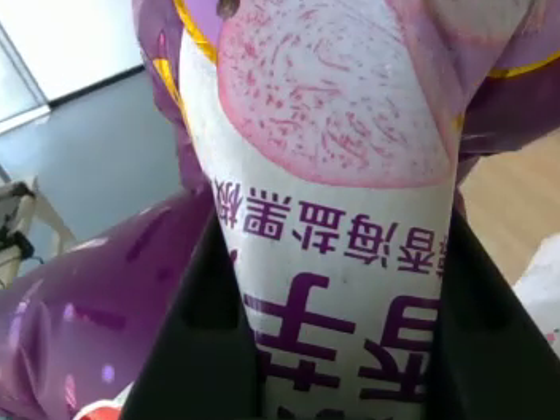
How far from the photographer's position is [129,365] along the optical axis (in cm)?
9.5

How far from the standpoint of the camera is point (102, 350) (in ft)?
0.316

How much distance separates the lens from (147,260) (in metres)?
0.105

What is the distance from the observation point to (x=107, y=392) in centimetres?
9.5

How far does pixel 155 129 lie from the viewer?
2757 mm

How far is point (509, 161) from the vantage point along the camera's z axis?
0.533 metres

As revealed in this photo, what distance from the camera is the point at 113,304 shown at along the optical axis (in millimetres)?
99

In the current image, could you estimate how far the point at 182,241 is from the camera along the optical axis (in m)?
0.108
